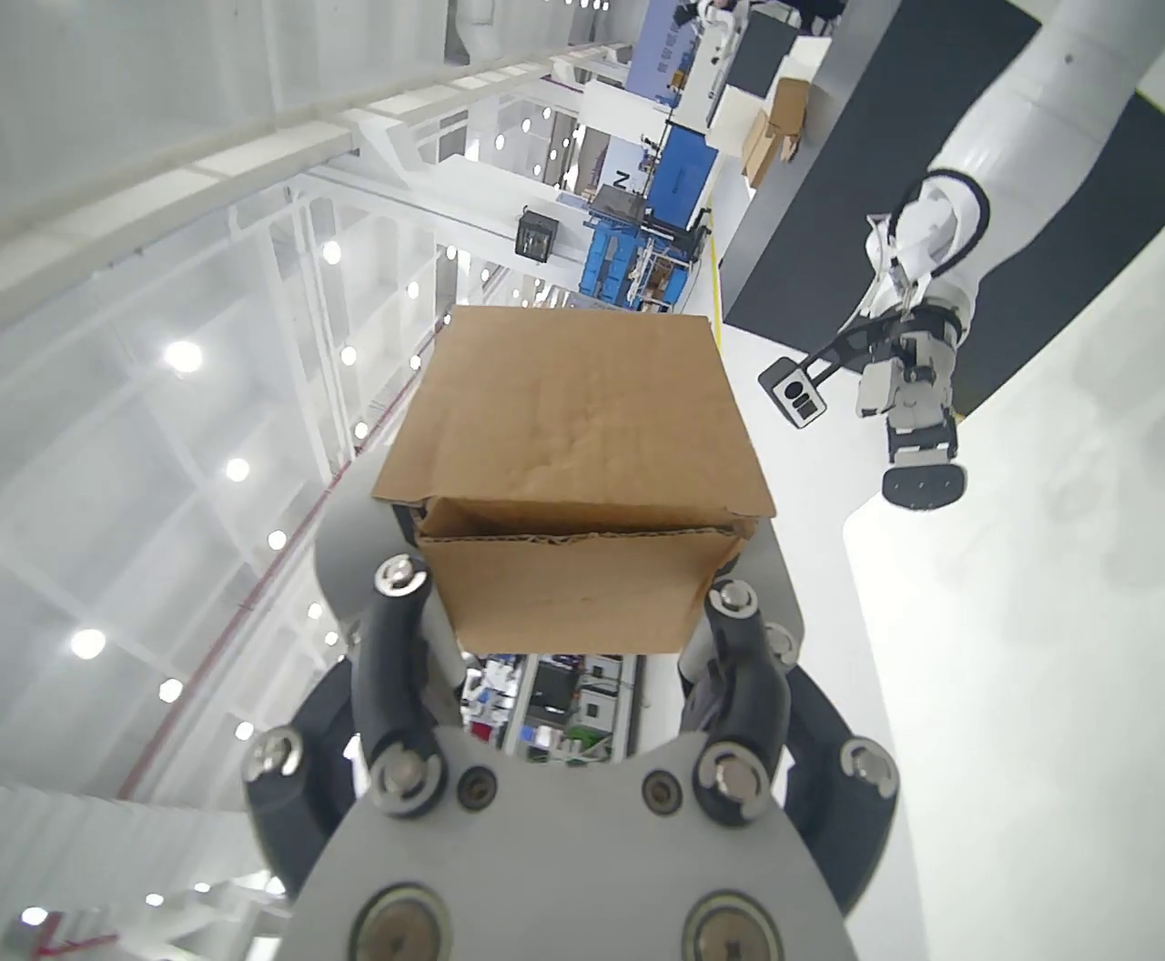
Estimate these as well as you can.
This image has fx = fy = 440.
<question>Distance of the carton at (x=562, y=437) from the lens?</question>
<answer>10.3 cm</answer>
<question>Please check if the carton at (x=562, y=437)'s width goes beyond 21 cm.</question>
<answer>No</answer>
